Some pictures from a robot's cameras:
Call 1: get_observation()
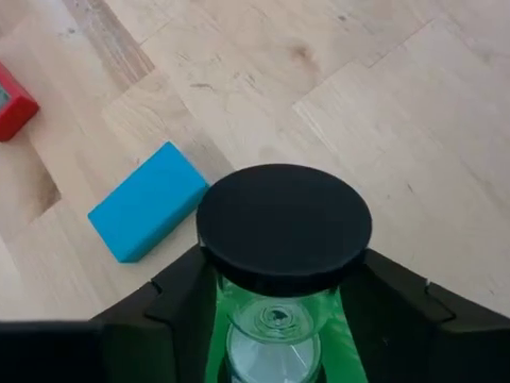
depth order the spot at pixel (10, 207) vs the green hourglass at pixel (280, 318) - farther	The spot at pixel (10, 207).
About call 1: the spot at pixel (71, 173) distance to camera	216 millimetres.
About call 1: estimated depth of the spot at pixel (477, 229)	180 millimetres.
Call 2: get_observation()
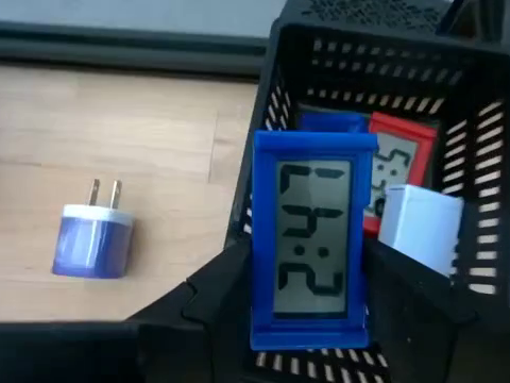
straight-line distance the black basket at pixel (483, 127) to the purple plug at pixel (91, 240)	203 millimetres.
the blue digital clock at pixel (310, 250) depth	105 millimetres.
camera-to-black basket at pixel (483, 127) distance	164 millimetres.
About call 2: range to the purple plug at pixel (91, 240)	176 millimetres.
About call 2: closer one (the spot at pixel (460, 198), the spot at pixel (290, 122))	The spot at pixel (460, 198).
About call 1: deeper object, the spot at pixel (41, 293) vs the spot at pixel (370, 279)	The spot at pixel (41, 293).
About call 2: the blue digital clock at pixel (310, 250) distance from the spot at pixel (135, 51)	179 millimetres.
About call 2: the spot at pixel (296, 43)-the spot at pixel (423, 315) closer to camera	The spot at pixel (423, 315).
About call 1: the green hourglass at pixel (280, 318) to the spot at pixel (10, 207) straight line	211 millimetres.
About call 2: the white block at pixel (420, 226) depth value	161 millimetres.
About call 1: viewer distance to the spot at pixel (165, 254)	197 millimetres.
